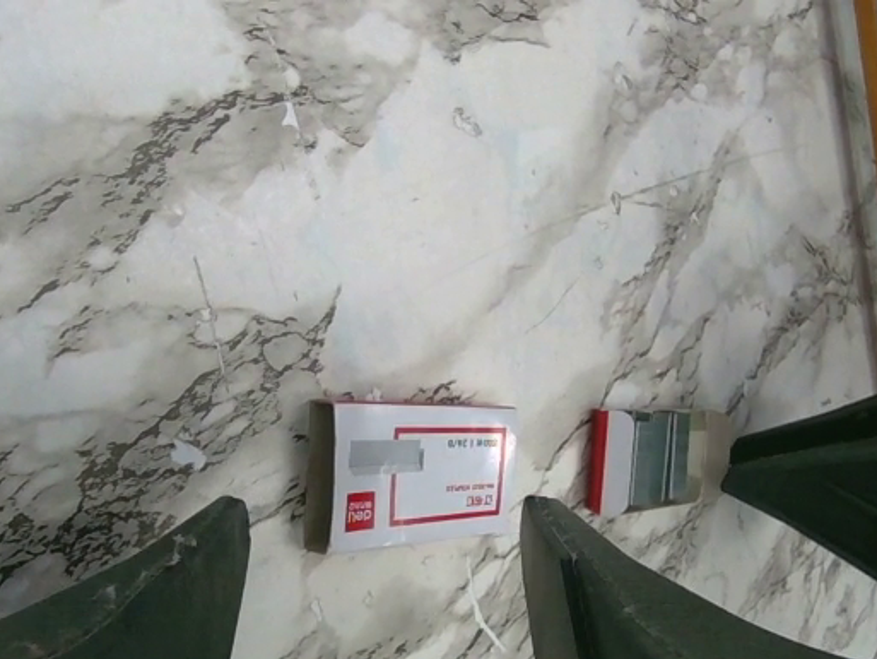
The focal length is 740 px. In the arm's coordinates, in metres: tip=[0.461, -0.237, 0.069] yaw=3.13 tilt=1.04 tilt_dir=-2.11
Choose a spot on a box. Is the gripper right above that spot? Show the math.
Box: pixel (409, 463)
Going straight down, the gripper lands at: (267, 490)
Gap right in the image ≈ 0.038 m
Gap up in the image ≈ 0.005 m
Image right, in the arm's axes = (cos(yaw), sin(yaw)) = (cos(3.13), sin(3.13)) = (-1.000, 0.012)
Image up, in the arm's axes = (-sin(yaw), cos(yaw)) = (-0.012, -1.000)
Move = gap right × image right + gap up × image up = 0.038 × (-1.000, 0.012) + 0.005 × (-0.012, -1.000) = (-0.038, -0.005) m
New position = tip + move = (0.461, -0.237) + (-0.038, -0.005) = (0.423, -0.242) m
Distance to move = √((-0.038)² + (-0.005)²) = 0.038 m
Lined up (within 0.02 m)? 0.038 ≥ 0.02, so no
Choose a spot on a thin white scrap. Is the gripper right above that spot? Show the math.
Thin white scrap: pixel (484, 629)
Going straight down, the gripper lands at: (267, 490)
Gap right in the image ≈ 0.083 m
Gap up in the image ≈ -0.053 m
Image right, in the arm's axes = (cos(yaw), sin(yaw)) = (cos(3.13), sin(3.13)) = (-1.000, 0.012)
Image up, in the arm's axes = (-sin(yaw), cos(yaw)) = (-0.012, -1.000)
Move = gap right × image right + gap up × image up = 0.083 × (-1.000, 0.012) + (-0.053) × (-0.012, -1.000) = (-0.082, 0.054) m
New position = tip + move = (0.461, -0.237) + (-0.082, 0.054) = (0.379, -0.183) m
Distance to move = √((-0.082)² + 0.054²) = 0.098 m
Lined up (within 0.02 m)? 0.098 ≥ 0.02, so no
